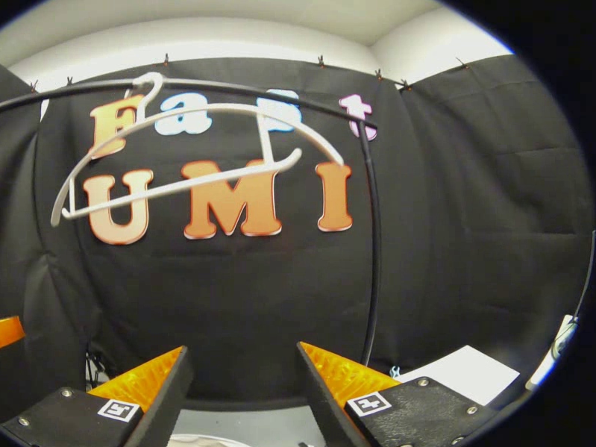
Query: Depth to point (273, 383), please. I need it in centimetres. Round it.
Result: 88 cm.
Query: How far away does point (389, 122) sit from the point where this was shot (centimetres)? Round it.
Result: 112 cm.
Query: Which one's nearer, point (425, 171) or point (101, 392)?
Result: Point (101, 392).
